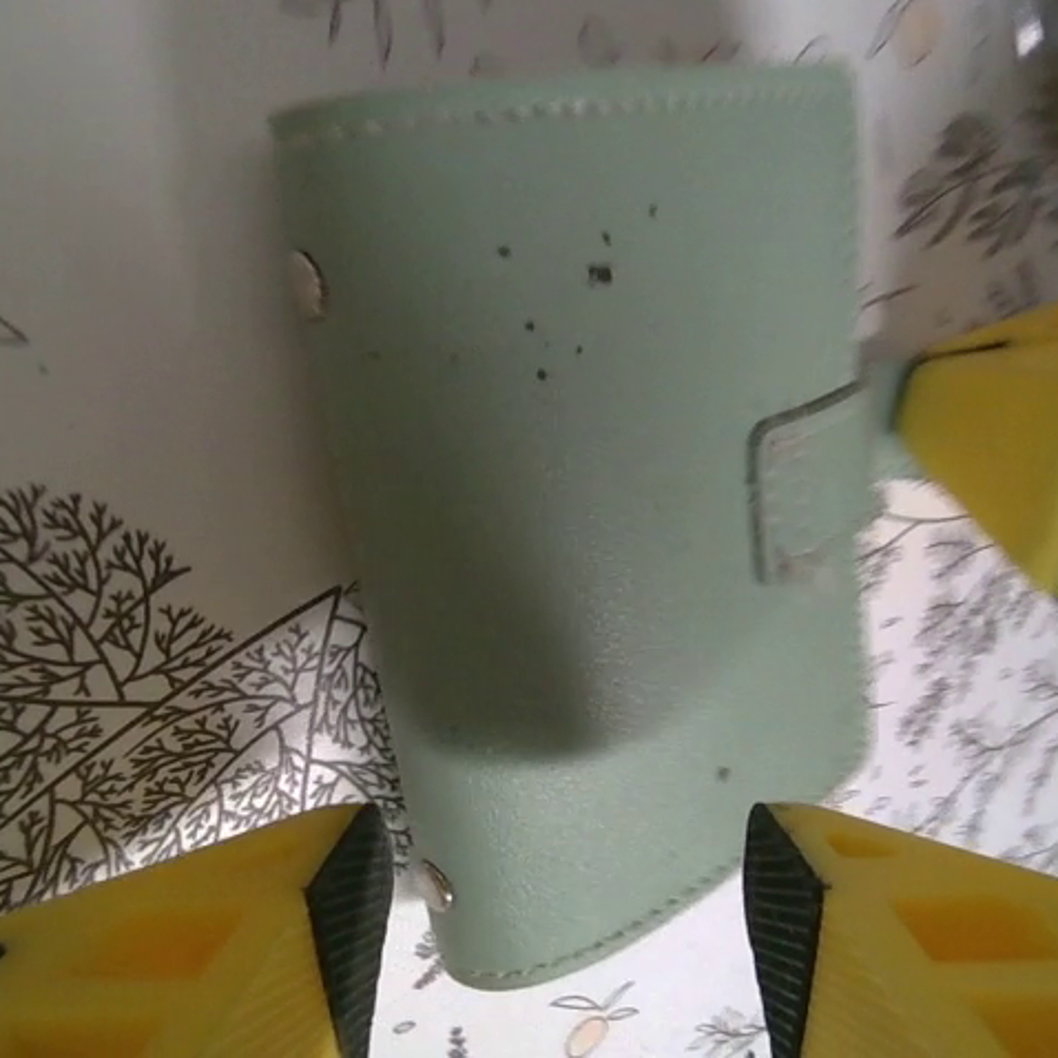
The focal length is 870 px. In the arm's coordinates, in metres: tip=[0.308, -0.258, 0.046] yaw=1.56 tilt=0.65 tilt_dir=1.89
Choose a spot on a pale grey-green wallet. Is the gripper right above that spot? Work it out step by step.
Pale grey-green wallet: pixel (589, 483)
Spot straight below the gripper: (523, 809)
Error right in the image ~ 0.008 m
Error up in the image ~ 0.038 m
Image right, in the arm's axes = (cos(yaw), sin(yaw)) = (cos(1.56), sin(1.56)) = (0.011, 1.000)
Image up, in the arm's axes = (-sin(yaw), cos(yaw)) = (-1.000, 0.011)
Move = error right * image right + error up * image up = 0.008 * (0.011, 1.000) + 0.038 * (-1.000, 0.011) = (-0.038, 0.008) m
Goal = tip + move = (0.308, -0.258) + (-0.038, 0.008) = (0.270, -0.250) m
Distance to move = sqrt((-0.038)**2 + 0.008**2) = 0.039 m
Lined up (within 0.02 m)? 0.039 >= 0.02, so no
